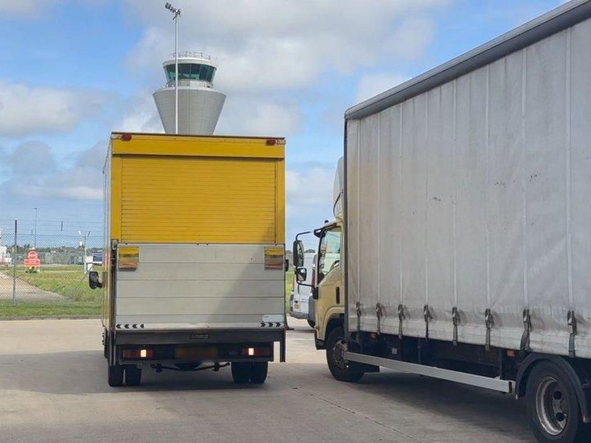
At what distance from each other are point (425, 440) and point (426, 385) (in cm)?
440

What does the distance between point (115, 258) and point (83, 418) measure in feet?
8.26

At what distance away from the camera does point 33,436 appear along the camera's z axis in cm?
859

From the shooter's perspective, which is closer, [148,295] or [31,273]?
[148,295]

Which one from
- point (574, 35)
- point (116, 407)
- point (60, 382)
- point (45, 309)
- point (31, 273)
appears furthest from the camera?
point (31, 273)

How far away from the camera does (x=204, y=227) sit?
11916mm

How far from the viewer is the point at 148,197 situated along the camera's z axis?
11.8 meters

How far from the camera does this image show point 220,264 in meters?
11.8

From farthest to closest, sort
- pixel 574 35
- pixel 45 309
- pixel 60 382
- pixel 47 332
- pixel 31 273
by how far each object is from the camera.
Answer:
pixel 31 273 → pixel 45 309 → pixel 47 332 → pixel 60 382 → pixel 574 35

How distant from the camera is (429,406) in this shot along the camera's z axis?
1064 cm

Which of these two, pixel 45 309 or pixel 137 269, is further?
pixel 45 309

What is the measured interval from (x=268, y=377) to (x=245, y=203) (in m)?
3.04

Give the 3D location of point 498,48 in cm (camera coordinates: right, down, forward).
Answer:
(197, -168, 836)

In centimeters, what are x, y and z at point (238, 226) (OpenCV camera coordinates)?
(-79, 7, 1199)

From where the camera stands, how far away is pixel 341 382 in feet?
41.9

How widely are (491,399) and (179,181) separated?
5.09 metres

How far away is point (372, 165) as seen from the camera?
444 inches

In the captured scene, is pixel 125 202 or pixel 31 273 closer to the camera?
pixel 125 202

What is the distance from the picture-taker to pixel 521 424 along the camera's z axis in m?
9.35

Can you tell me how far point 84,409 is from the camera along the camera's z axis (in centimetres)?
1029

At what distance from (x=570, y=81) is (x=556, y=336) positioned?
86.4 inches

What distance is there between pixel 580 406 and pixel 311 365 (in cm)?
835

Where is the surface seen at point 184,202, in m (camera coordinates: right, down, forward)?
(-1.52, -0.27, 11.89)
